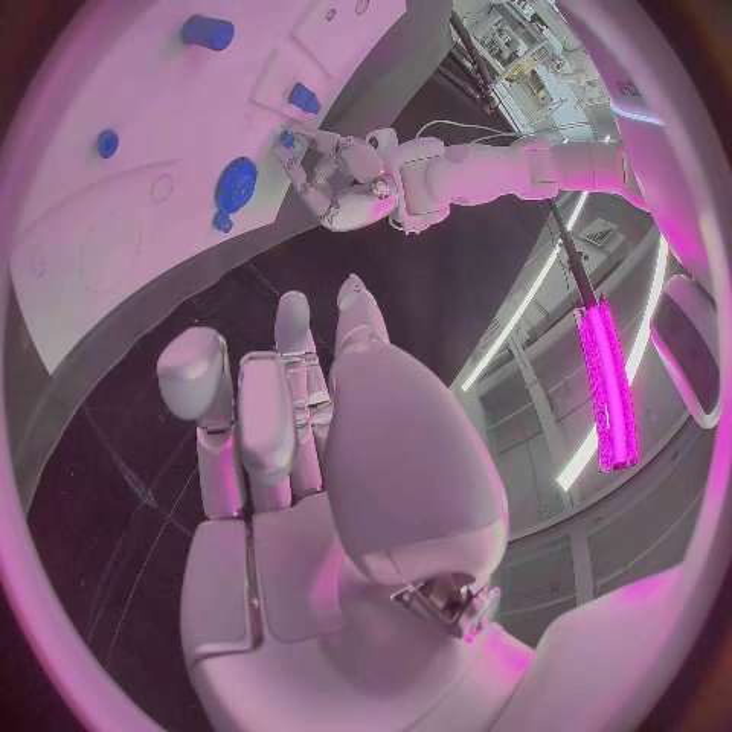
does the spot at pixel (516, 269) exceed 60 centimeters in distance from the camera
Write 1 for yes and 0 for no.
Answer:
1
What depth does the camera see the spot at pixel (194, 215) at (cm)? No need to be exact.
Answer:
17 centimeters, roughly.
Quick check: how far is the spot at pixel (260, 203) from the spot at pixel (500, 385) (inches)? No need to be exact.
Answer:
Looks like 123 inches.
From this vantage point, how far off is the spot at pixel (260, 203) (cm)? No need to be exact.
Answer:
27 centimeters, roughly.
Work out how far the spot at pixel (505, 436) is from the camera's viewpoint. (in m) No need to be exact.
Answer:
About 2.15 meters from the camera.
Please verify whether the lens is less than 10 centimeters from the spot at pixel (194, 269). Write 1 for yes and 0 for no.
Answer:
0
